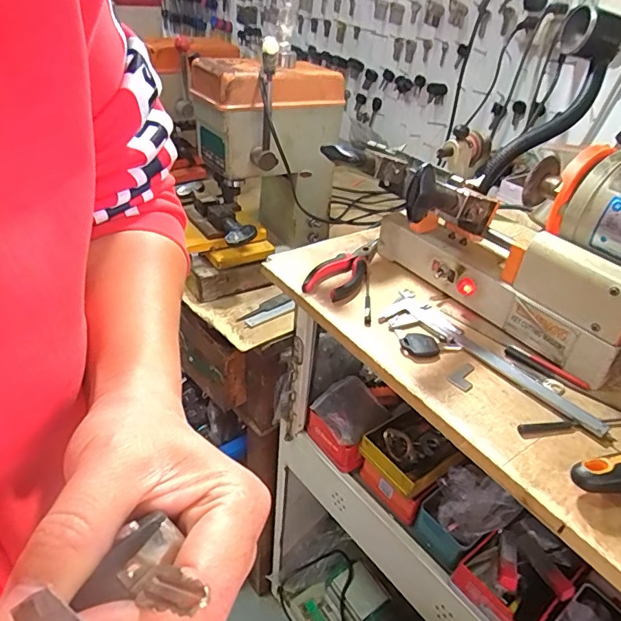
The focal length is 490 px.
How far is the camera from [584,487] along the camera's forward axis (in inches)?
13.67

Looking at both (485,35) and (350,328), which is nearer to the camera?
(350,328)

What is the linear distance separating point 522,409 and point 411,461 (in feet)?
0.88

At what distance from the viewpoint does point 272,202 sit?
81.9 centimetres

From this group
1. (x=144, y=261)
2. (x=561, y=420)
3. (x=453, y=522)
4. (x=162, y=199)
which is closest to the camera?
(x=144, y=261)

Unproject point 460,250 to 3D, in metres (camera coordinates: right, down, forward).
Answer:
(0.165, -0.066, 0.539)

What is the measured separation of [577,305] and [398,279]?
20.0cm

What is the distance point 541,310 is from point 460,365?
3.62 inches

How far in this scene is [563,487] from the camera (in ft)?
1.18

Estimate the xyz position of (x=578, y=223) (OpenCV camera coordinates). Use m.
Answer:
(0.246, -0.080, 0.449)

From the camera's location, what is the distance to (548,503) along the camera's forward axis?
0.34 m

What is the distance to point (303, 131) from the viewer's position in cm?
71.3

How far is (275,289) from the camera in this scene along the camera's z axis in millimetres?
786

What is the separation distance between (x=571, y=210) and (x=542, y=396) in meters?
0.17

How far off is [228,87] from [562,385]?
0.51 metres

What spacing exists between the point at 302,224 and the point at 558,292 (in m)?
0.44

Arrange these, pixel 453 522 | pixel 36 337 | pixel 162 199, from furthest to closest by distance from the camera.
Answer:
pixel 453 522
pixel 162 199
pixel 36 337

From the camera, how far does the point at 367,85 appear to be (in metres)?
1.19

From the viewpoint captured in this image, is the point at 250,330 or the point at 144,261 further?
the point at 250,330

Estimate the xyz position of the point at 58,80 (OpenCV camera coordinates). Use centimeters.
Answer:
(-9.5, -8.7, 18.5)

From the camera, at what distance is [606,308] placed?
0.41 m

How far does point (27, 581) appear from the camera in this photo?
11.3cm

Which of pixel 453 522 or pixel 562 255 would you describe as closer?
pixel 562 255
